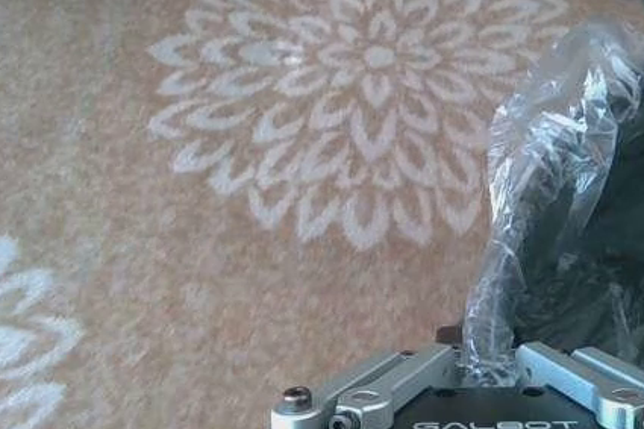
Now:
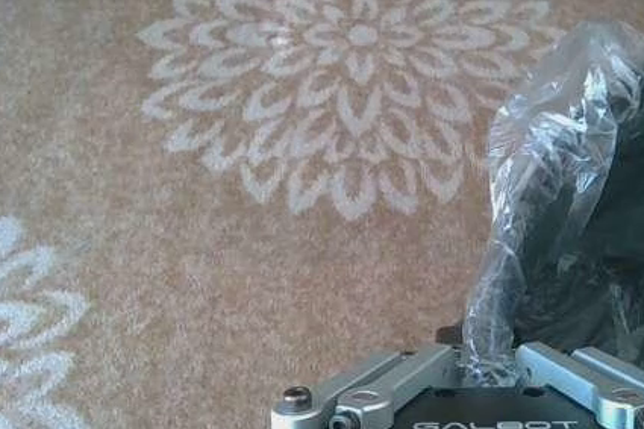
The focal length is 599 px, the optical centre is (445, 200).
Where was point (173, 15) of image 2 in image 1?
[185, 31]
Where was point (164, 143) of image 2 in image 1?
[170, 162]
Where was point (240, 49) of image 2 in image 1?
[252, 67]
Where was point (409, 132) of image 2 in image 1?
[425, 158]
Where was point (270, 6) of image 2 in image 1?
[284, 24]
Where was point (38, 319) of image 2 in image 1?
[29, 346]
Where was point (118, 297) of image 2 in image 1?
[115, 326]
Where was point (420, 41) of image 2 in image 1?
[438, 64]
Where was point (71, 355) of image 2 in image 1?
[62, 387]
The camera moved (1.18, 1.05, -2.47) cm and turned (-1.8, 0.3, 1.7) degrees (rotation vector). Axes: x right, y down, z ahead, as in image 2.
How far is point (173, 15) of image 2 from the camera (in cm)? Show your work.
Match in image 1: (185, 31)
Lens distortion: small
With the camera's turn undone = (185, 31) rotated by (1.8, -0.3, -1.7) degrees = (174, 18)
Parallax in y = 18 - 15 = 3 px, too small to triangulate
Depth ≈ 63.4 cm
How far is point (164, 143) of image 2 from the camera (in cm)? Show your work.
Match in image 1: (170, 162)
Lens distortion: small
With the camera's turn undone = (170, 162) rotated by (1.8, -0.3, -1.7) degrees = (164, 151)
Parallax in y = 151 - 143 = 8 px, too small to triangulate
Depth ≈ 55.4 cm
